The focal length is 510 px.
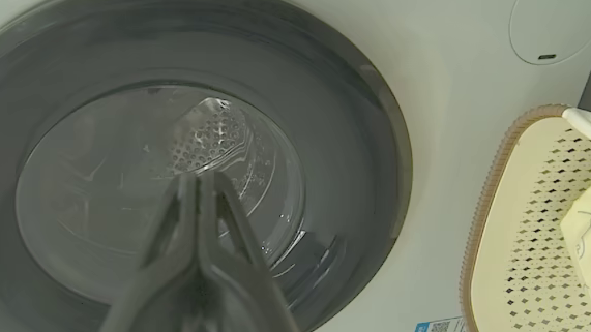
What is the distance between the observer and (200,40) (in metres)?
0.38

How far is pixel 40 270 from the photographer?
502mm

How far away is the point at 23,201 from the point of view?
0.46 meters

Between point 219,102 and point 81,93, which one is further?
point 219,102

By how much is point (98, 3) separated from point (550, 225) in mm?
477

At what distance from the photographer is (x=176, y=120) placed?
49.8 centimetres

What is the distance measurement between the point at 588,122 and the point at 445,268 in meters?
0.29

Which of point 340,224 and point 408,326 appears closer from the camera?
point 340,224

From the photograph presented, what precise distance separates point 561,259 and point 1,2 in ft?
1.91

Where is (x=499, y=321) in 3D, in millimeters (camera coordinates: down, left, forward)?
(158, -205, 587)

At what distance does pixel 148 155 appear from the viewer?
507 millimetres

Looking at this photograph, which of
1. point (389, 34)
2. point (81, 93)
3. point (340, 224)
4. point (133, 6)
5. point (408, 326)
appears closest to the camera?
point (133, 6)

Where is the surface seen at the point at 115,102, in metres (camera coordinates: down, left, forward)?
(-0.056, 0.164, 0.454)

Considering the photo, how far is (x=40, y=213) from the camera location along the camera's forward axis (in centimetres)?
47.6

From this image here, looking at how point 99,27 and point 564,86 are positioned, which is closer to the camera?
point 99,27

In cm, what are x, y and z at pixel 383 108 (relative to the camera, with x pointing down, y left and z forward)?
(-4.8, -7.2, 45.0)

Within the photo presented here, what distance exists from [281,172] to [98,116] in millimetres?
192

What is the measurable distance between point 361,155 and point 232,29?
17.1 centimetres

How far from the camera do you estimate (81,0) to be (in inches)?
13.12

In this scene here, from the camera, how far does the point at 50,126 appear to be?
16.06 inches

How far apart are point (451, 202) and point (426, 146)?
86mm

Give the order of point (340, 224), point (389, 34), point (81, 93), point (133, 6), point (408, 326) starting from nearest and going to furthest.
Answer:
point (133, 6), point (81, 93), point (389, 34), point (340, 224), point (408, 326)

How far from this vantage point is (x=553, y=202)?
548 mm
